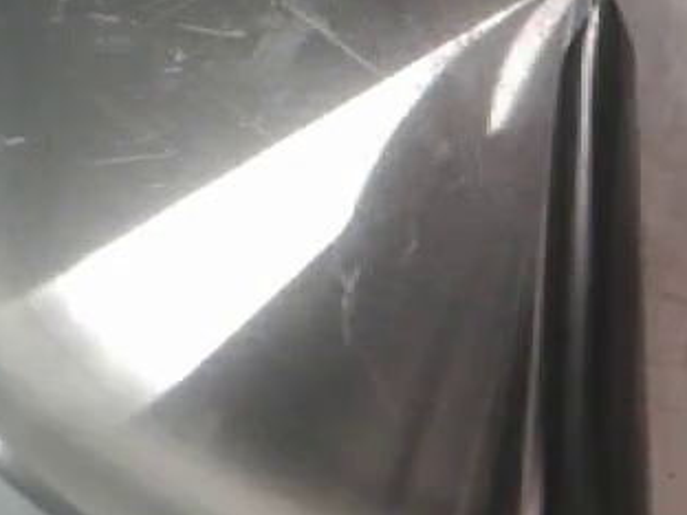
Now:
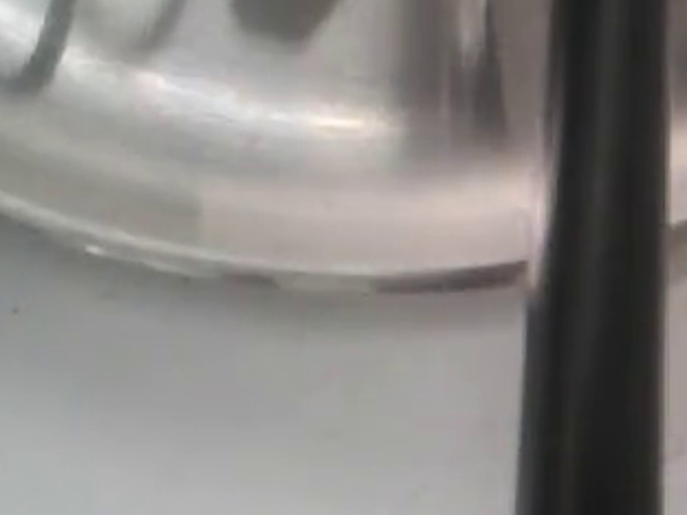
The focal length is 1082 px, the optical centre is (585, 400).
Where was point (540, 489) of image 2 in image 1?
moved
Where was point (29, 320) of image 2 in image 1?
out of view
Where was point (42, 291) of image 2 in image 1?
out of view
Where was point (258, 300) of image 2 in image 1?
out of view
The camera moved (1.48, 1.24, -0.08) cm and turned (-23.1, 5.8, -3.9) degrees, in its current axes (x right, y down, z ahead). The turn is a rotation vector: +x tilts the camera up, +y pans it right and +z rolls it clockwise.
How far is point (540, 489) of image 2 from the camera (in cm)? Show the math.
Same point in image 1: it moved, so can't triangulate
Depth ~ 11.4 cm
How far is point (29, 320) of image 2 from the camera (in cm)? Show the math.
Same point in image 1: out of view, so can't triangulate
Depth ~ 15.3 cm
